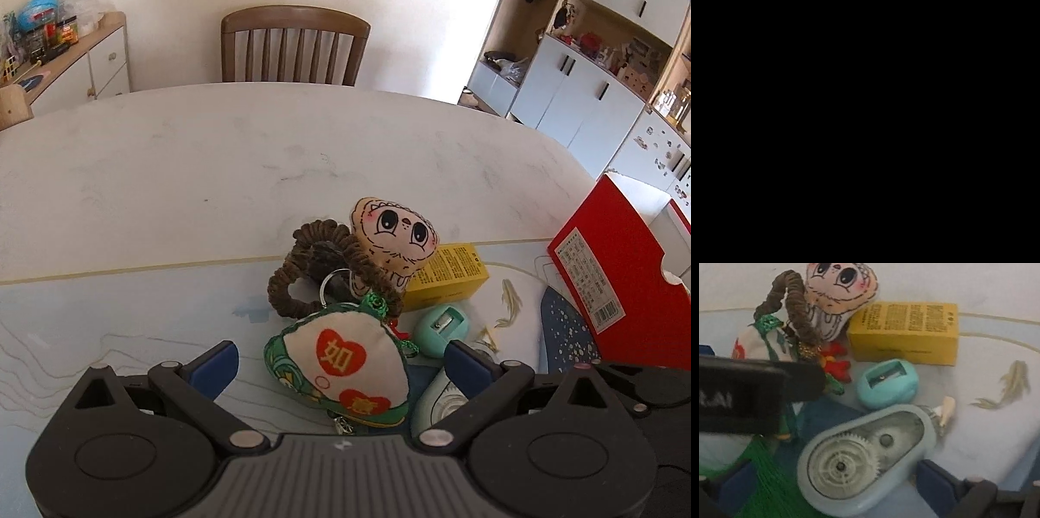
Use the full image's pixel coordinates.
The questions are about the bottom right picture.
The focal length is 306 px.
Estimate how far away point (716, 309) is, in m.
0.304
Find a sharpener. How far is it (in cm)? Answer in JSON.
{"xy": [888, 384], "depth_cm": 18.0}
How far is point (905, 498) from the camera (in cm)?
16.2
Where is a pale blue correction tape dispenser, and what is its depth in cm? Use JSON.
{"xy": [866, 461], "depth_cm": 16.4}
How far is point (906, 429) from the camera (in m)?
0.169
